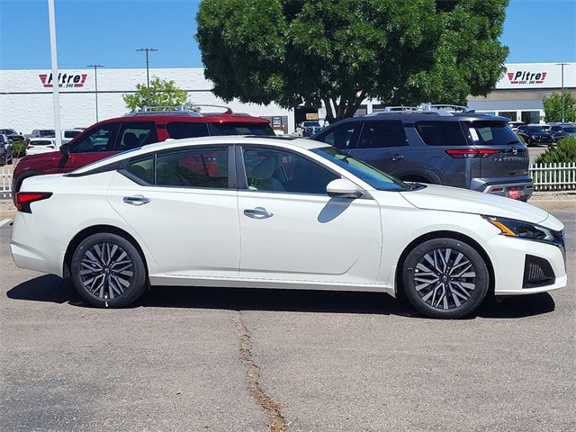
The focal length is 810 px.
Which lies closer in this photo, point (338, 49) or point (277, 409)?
point (277, 409)

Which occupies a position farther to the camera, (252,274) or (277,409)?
(252,274)

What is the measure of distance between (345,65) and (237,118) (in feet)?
46.1

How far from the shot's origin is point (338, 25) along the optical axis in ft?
85.4

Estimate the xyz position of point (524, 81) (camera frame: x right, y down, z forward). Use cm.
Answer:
(2248, -1280, 7675)

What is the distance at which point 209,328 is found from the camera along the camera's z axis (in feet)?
22.2

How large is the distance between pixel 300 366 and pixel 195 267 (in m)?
1.93

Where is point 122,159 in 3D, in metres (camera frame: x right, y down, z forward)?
(-1.57, -0.53, 7.66)

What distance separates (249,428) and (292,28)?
22.4 metres

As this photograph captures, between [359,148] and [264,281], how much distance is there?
5917 millimetres

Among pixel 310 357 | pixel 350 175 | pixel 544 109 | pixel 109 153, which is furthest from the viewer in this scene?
pixel 544 109

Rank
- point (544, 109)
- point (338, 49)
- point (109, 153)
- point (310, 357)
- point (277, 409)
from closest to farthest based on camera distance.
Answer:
1. point (277, 409)
2. point (310, 357)
3. point (109, 153)
4. point (338, 49)
5. point (544, 109)

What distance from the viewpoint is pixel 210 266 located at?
7.25 metres

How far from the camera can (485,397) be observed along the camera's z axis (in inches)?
197

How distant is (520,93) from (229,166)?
244 ft

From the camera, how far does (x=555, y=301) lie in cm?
755

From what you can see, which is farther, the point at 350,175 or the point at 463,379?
the point at 350,175

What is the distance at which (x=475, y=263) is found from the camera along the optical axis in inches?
268

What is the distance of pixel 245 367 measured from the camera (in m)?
5.69

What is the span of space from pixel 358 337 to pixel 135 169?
2702 millimetres

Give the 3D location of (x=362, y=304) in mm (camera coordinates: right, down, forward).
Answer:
(697, 832, 7570)

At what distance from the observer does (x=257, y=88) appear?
2755 centimetres

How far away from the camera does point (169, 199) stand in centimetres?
734
